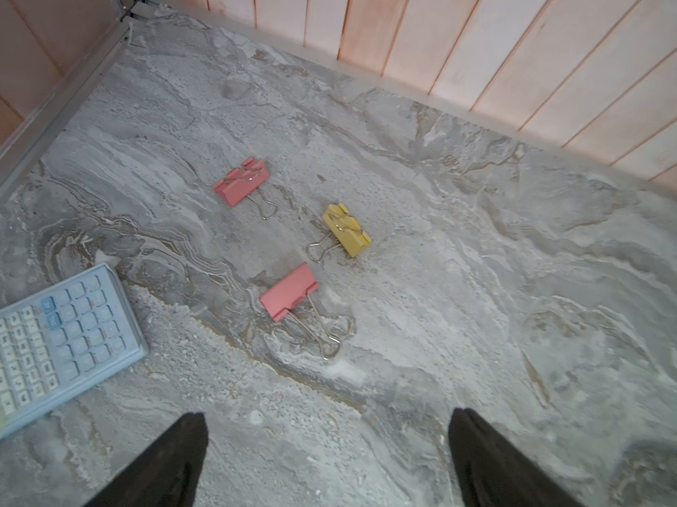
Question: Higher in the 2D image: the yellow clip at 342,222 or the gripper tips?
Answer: The yellow clip at 342,222.

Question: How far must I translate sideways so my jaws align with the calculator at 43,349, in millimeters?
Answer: Left by 202 mm.

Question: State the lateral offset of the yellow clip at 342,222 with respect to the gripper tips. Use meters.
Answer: Right by 0.013 m.

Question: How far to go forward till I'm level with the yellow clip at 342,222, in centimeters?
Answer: 19.2 cm.

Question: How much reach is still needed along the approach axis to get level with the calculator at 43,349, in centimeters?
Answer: 9.0 cm.

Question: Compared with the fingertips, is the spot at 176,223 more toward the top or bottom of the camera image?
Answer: Top.

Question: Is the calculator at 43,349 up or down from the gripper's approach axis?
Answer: Down.

